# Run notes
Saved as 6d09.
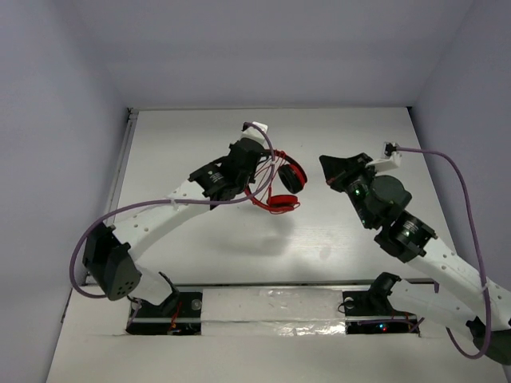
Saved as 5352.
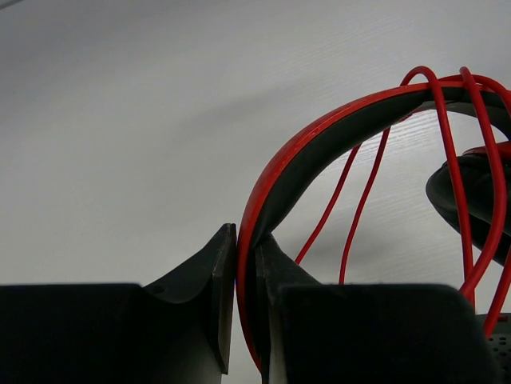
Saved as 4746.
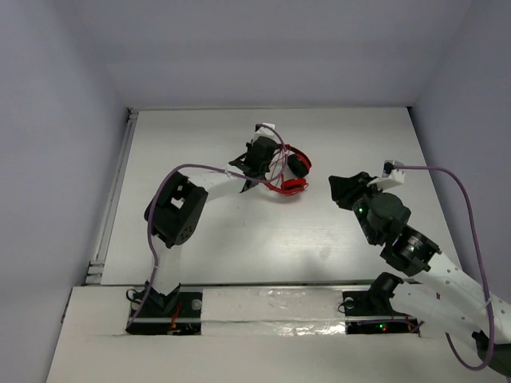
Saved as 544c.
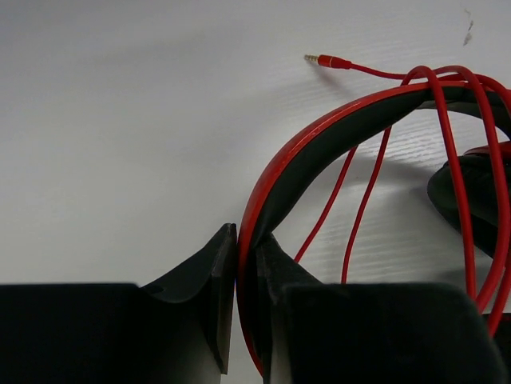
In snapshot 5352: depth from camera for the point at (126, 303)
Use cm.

3.2 centimetres

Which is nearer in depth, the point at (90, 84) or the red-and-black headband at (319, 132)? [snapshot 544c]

the red-and-black headband at (319, 132)

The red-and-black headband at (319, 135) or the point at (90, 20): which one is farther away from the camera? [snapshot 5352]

the point at (90, 20)

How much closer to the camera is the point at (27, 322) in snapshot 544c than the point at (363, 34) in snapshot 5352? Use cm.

32.2 centimetres

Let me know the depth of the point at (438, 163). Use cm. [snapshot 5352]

32.5 centimetres

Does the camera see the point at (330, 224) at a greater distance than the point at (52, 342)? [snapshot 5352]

yes

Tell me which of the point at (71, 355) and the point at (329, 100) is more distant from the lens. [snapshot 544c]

the point at (329, 100)

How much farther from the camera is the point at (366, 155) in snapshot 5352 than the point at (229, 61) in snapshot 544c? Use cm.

11.8 centimetres

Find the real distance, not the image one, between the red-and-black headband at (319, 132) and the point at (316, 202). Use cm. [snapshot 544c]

9.7 centimetres

